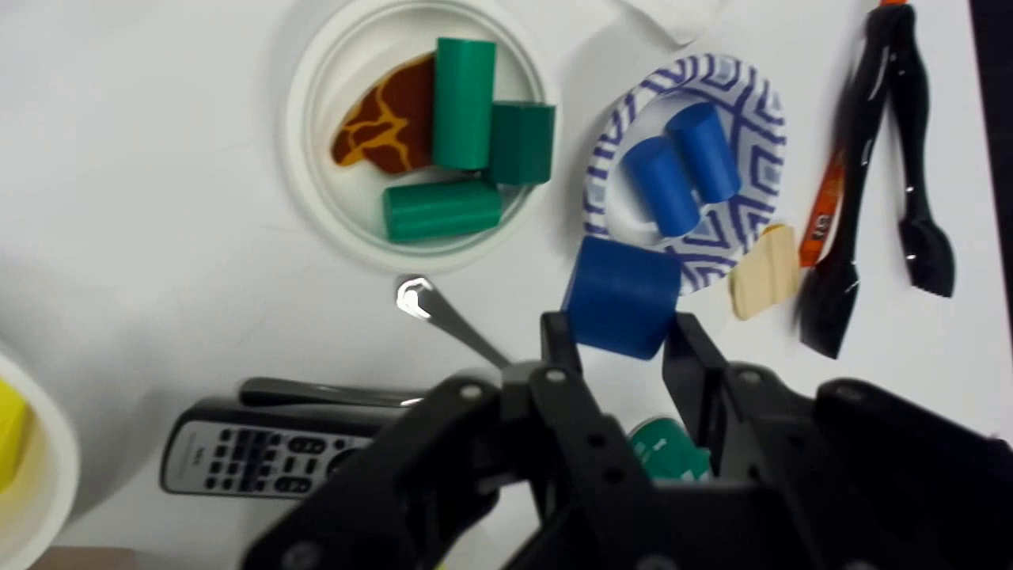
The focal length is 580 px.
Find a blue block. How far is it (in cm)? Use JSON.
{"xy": [620, 302], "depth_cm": 16.5}
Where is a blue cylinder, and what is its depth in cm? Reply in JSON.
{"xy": [652, 165], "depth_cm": 35.1}
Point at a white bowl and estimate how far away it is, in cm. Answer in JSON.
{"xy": [381, 32], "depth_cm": 27.9}
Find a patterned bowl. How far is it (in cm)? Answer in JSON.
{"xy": [712, 77], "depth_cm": 32.9}
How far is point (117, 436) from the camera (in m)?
0.314
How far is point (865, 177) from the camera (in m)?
0.427
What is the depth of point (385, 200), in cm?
30.7
